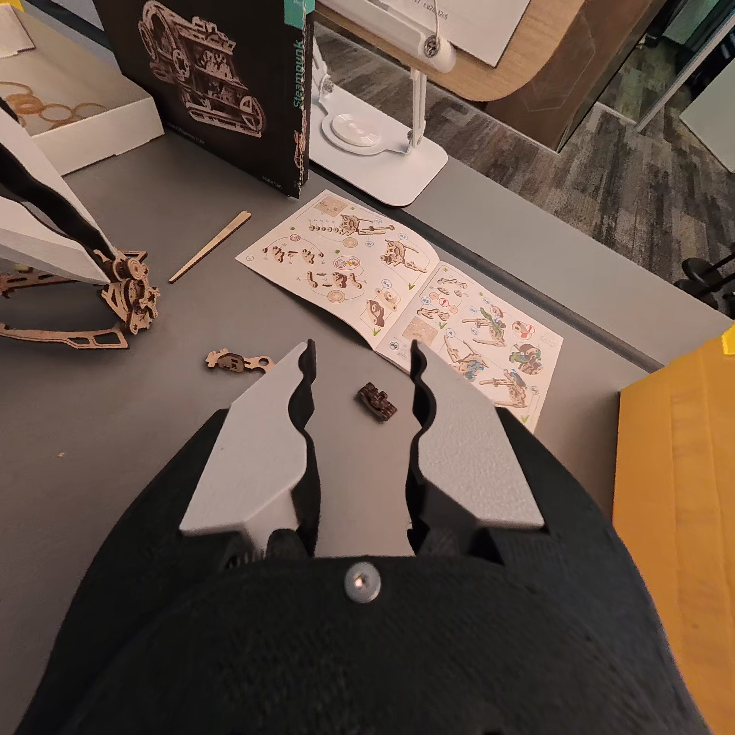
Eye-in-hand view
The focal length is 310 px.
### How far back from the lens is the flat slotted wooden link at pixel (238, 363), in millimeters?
223

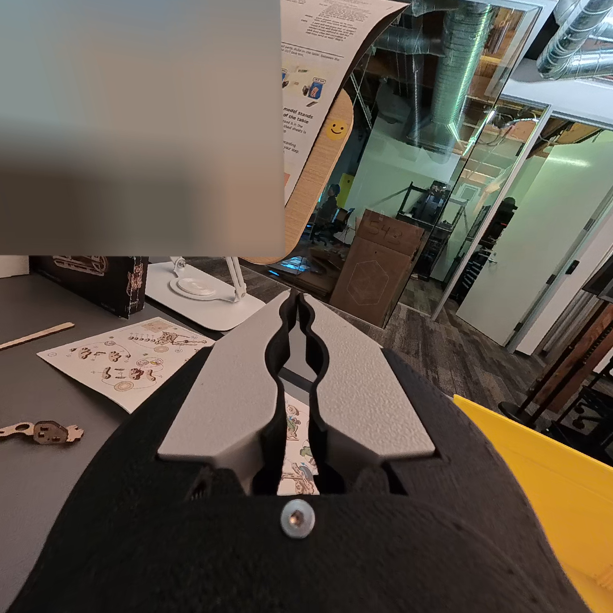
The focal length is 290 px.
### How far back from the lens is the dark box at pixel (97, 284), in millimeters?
361

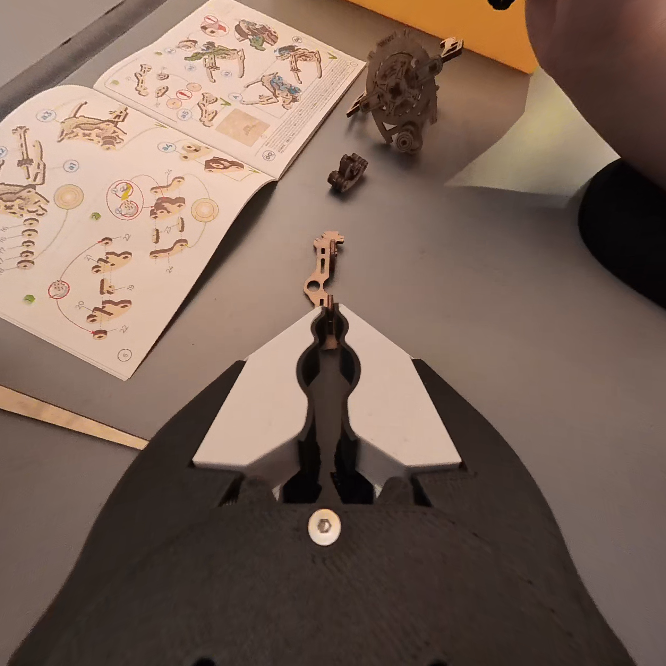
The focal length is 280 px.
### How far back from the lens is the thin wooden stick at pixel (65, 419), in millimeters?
124

